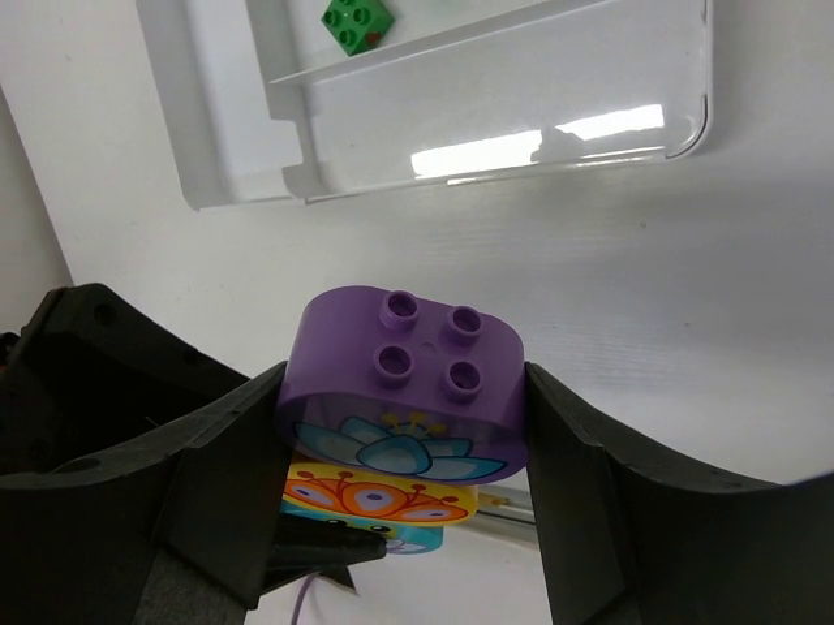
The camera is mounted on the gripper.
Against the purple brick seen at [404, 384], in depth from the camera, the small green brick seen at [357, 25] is farther.
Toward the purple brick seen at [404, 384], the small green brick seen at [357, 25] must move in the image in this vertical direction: down.
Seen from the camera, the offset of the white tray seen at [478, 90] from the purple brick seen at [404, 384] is 3.5 cm right, 14.7 cm up and 19.5 cm forward.
